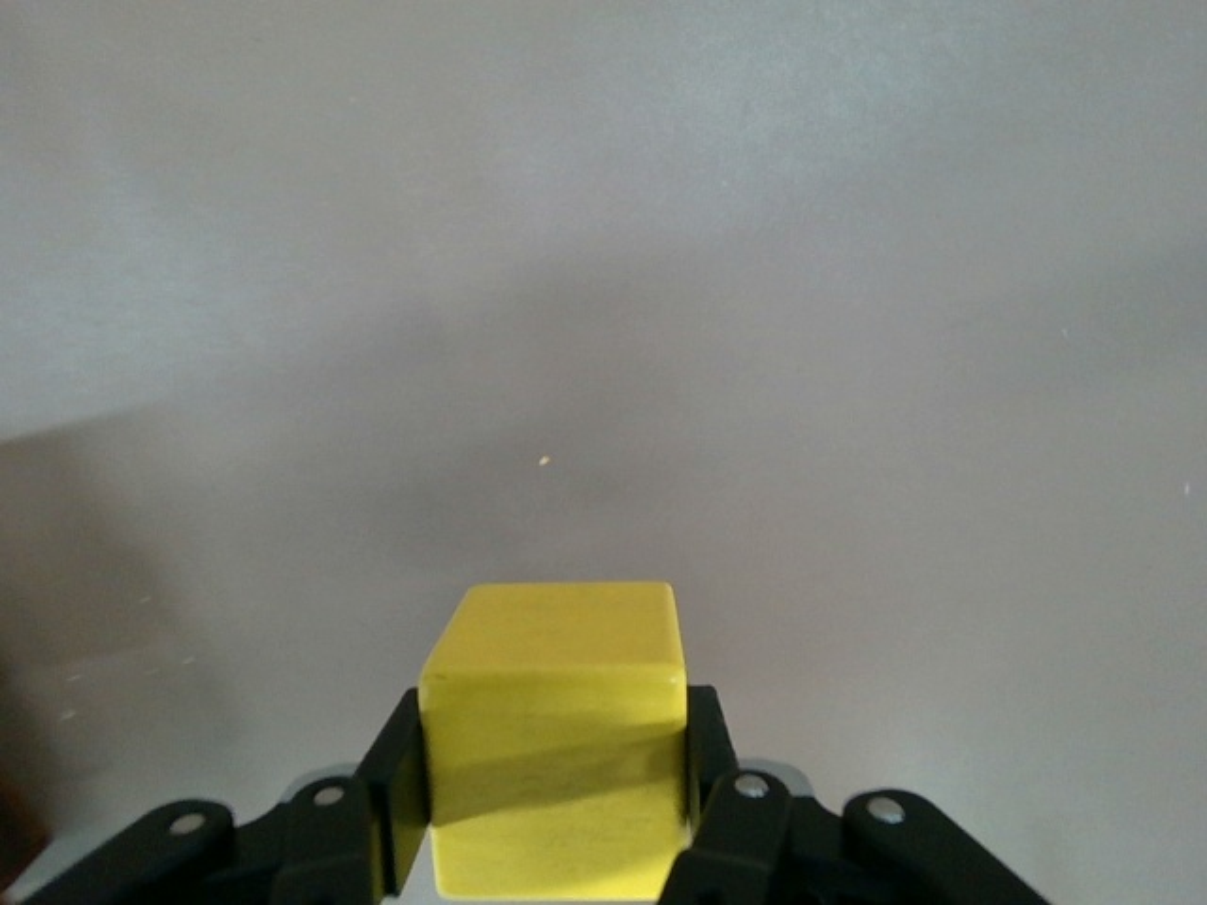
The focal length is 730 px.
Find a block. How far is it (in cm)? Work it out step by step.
Position in the image: (553, 740)
Opposite edges: (425, 744), (686, 740)
Size in the image = sqrt((686 - 425)**2 + (744 - 740)**2) = 261 px
Physical size ~ 5.0 cm
Depth = focal length * physical size / size in the image = 730 * 5.0 / 261 = 14.0 cm
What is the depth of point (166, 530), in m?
0.498
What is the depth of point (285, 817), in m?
0.115
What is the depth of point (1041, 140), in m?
0.377
